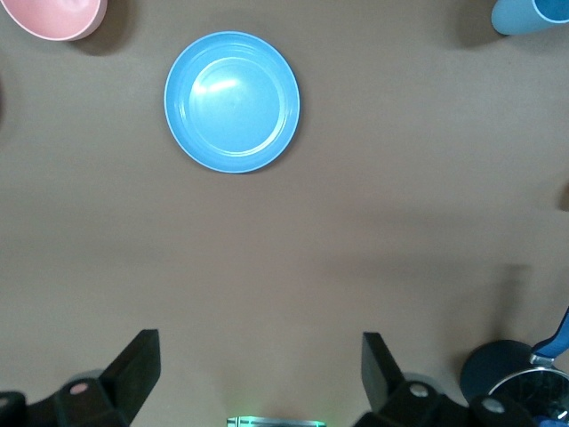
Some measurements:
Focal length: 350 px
- Camera-to-spot at pixel column 431, row 354 range?
[1] 18.2 centimetres [2] 33.7 centimetres [3] 116.1 centimetres [4] 62.6 centimetres
- 4
- Compute the depth of the spot at pixel column 70, row 363 in camera coordinates.
[1] 115.6 centimetres [2] 63.9 centimetres [3] 209.0 centimetres [4] 35.3 centimetres
- 2
- Estimate depth: the spot at pixel column 350, row 138.
[1] 98.4 centimetres [2] 335.9 centimetres [3] 53.2 centimetres [4] 181.8 centimetres
- 3
- The spot at pixel column 431, row 354 is how far from the spot at pixel column 30, row 174?
[1] 22.0 centimetres [2] 75.5 centimetres [3] 40.7 centimetres [4] 140.1 centimetres
- 2
- Give me the direct distance from the spot at pixel column 350, row 138 to the spot at pixel column 412, row 286.
[1] 27.6 centimetres [2] 51.4 centimetres
- 1
